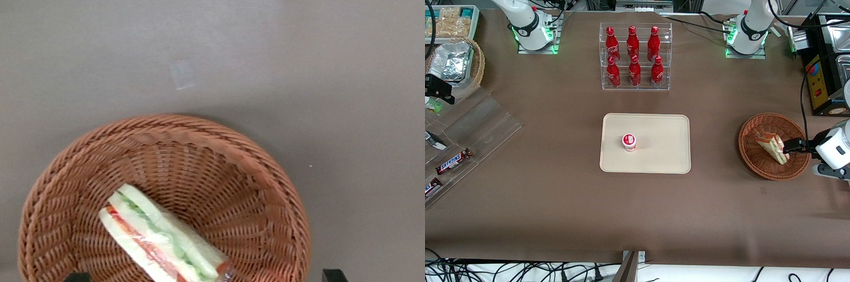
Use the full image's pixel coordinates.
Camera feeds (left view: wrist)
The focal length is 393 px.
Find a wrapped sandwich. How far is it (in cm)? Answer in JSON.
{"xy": [167, 248], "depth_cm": 36.2}
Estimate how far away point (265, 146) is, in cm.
44.5
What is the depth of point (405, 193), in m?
0.466
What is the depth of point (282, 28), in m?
0.422
